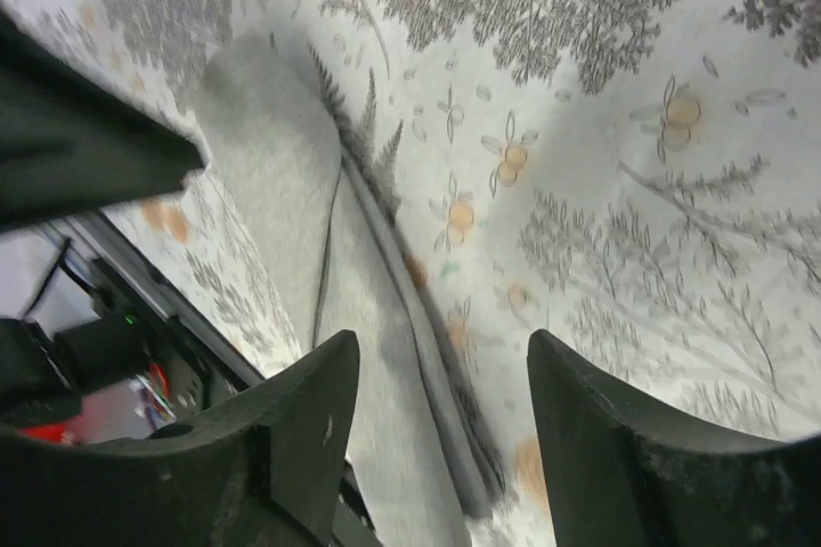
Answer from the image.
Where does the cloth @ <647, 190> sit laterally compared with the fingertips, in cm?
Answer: Something like 7.0 cm to the right.
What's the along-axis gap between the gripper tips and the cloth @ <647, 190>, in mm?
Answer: Roughly 49 mm ahead of the tips.
